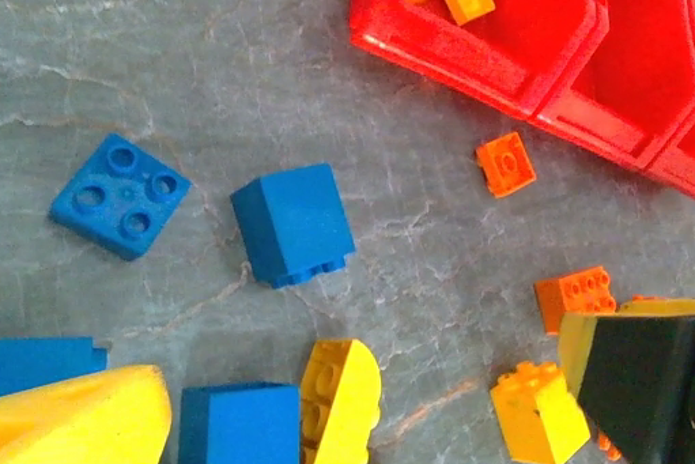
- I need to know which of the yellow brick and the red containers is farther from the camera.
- The red containers.
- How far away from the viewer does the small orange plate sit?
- 326 mm.
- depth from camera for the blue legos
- 203 mm.
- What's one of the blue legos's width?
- 42 mm.
